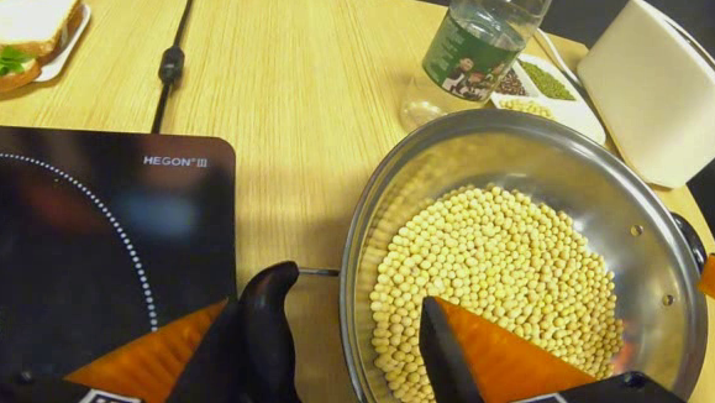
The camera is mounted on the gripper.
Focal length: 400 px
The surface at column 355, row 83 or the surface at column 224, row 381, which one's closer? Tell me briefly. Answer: Closer: the surface at column 224, row 381
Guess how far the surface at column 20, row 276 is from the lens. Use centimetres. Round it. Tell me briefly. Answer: Maybe 13 cm.
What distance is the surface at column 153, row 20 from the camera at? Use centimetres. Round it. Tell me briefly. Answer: Estimated at 31 cm.
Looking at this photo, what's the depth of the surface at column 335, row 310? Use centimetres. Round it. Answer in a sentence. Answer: It's roughly 22 cm from the lens.
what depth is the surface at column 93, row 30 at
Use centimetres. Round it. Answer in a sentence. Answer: It's about 28 cm away.
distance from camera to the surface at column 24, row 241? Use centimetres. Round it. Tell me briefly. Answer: About 14 cm.
